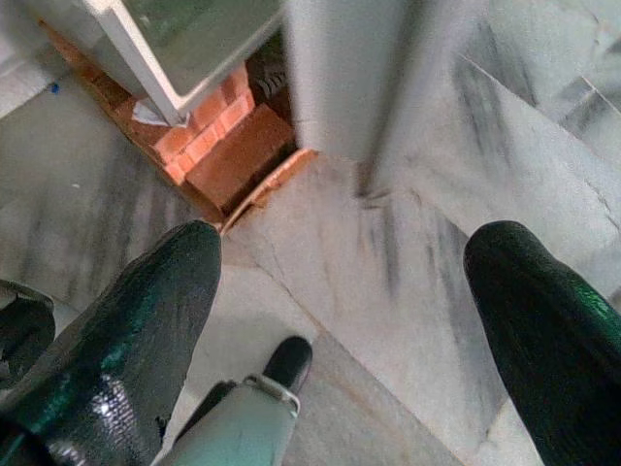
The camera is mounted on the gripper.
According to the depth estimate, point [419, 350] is 677 millimeters from the camera.
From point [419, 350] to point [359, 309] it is 124 millimeters.
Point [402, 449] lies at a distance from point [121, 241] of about 611 millimeters.
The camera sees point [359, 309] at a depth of 697 millimeters.
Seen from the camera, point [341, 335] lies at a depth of 685 millimeters.
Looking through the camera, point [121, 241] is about 732 millimeters away.
